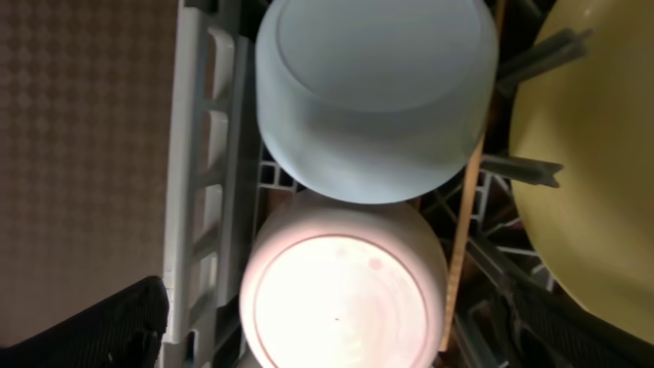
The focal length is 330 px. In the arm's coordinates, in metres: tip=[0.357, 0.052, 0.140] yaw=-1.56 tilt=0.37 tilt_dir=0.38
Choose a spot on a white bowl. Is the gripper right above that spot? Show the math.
White bowl: pixel (343, 286)
Going straight down, the gripper lands at: (341, 250)
Gap right in the image ≈ 0.001 m
Gap up in the image ≈ -0.017 m
Image right, in the arm's axes = (cos(yaw), sin(yaw)) = (cos(-1.56), sin(-1.56)) = (0.011, -1.000)
Image up, in the arm's axes = (-sin(yaw), cos(yaw)) = (1.000, 0.011)
Move = gap right · image right + gap up · image up = 0.001 · (0.011, -1.000) + (-0.017) · (1.000, 0.011) = (-0.017, -0.001) m
Goal = tip + move = (0.357, 0.052) + (-0.017, -0.001) = (0.340, 0.051) m
Length of the move = √((-0.017)² + (-0.001)²) = 0.017 m
Lined up (within 0.02 m)? 0.017 < 0.02, so yes
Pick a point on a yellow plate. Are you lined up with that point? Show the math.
Yellow plate: pixel (582, 127)
Going straight down, the gripper lands at: (341, 250)
Gap right in the image ≈ 0.125 m
Gap up in the image ≈ 0.059 m
Image right, in the arm's axes = (cos(yaw), sin(yaw)) = (cos(-1.56), sin(-1.56)) = (0.011, -1.000)
Image up, in the arm's axes = (-sin(yaw), cos(yaw)) = (1.000, 0.011)
Move = gap right · image right + gap up · image up = 0.125 · (0.011, -1.000) + 0.059 · (1.000, 0.011) = (0.060, -0.124) m
Goal = tip + move = (0.357, 0.052) + (0.060, -0.124) = (0.417, -0.072) m
Length of the move = √(0.060² + (-0.124)²) = 0.138 m
Lined up (within 0.02 m)? 0.138 ≥ 0.02, so no
